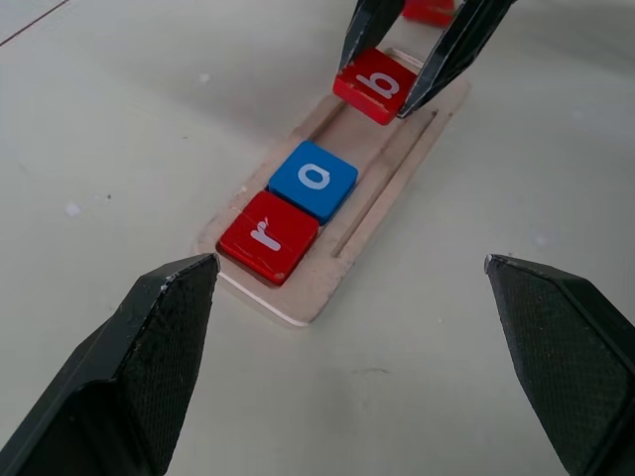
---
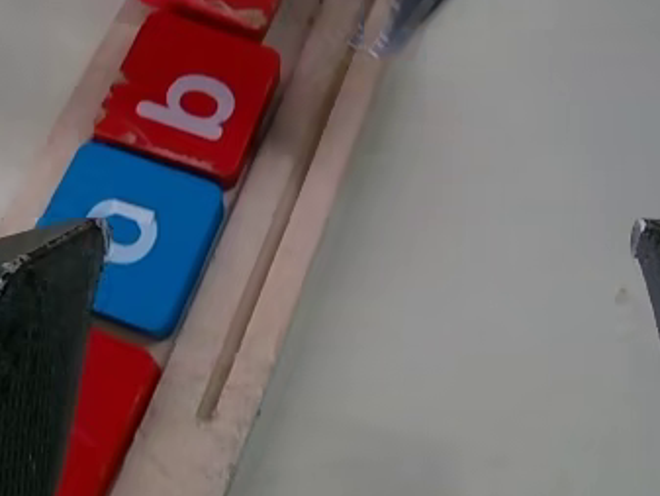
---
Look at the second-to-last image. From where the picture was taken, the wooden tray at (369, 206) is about 17.6 centimetres away.
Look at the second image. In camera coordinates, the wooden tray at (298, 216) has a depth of 15.2 centimetres.
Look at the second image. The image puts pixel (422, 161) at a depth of 16.0 centimetres.
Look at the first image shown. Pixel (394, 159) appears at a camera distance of 18.8 centimetres.
